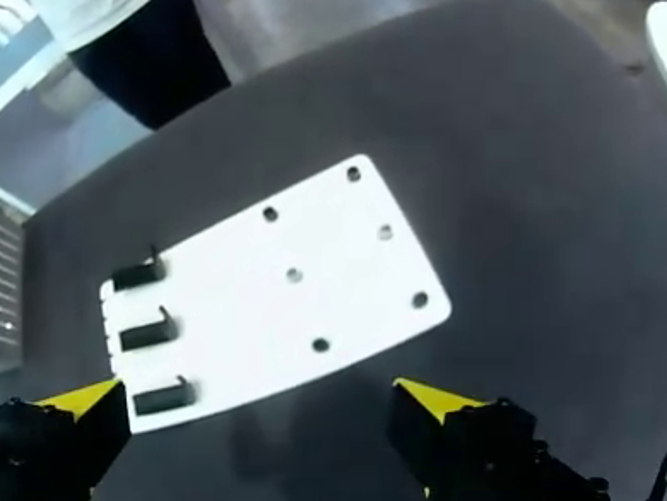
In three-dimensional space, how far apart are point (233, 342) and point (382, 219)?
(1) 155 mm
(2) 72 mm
(1)
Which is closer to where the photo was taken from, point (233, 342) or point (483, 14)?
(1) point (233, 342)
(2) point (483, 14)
(1)
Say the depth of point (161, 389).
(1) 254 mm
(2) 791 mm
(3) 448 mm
(1)
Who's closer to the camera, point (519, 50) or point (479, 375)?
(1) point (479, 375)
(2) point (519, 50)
(1)
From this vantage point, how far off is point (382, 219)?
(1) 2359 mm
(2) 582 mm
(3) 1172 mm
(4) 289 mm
(4)
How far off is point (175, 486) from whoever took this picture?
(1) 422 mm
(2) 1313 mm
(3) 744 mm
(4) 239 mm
(4)
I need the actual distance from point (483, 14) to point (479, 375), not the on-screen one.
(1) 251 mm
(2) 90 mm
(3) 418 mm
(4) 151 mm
(3)
